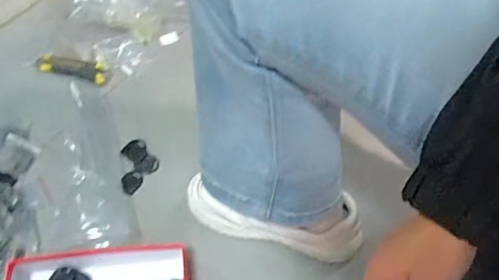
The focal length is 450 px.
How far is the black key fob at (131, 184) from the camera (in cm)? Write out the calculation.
Endpoints: (132, 170), (132, 195)
Real size ≈ 3.9 cm
Size in pixels = 195 - 170 = 25 px
Depth = focal length · real size / size in pixels = 450 · 3.9 / 25 = 70.2 cm
